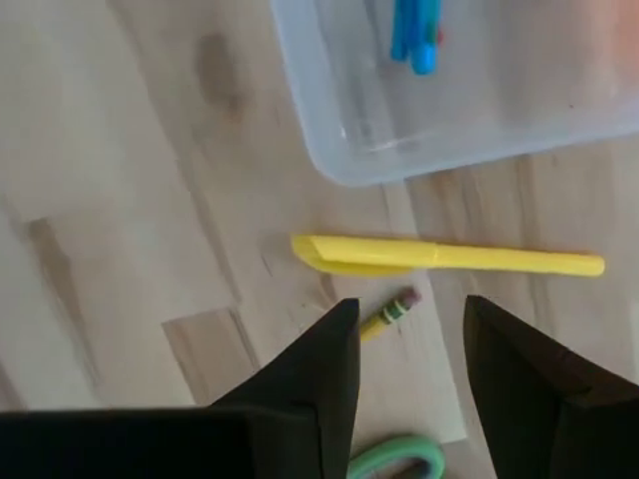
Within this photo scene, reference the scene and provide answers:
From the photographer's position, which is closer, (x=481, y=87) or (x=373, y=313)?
(x=481, y=87)

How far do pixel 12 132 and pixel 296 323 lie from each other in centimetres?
15.2

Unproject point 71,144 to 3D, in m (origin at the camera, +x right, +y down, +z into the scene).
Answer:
(-0.109, -0.042, 0.203)

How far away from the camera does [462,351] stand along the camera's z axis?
20.3 cm

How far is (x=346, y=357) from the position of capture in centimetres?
7.6

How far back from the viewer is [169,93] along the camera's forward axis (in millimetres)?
191

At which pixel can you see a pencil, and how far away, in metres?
[388, 316], 0.197 metres

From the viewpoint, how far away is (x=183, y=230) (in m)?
0.207

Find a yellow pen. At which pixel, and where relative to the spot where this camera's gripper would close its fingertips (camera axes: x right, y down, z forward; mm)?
[447,256], offset (34, -11, 77)

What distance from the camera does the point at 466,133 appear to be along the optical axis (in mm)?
177

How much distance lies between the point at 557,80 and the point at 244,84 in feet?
0.426

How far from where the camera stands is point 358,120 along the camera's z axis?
0.598 feet

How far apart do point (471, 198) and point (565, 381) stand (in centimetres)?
13.5

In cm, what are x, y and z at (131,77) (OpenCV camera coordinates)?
(-7.9, -6.9, 19.1)

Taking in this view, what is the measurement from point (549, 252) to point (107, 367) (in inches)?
8.85

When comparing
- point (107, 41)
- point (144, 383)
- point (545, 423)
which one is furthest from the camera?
point (144, 383)

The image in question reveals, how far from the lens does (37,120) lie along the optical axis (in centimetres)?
20.2

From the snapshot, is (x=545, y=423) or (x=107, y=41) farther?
(x=107, y=41)

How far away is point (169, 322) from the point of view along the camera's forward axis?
0.220 meters
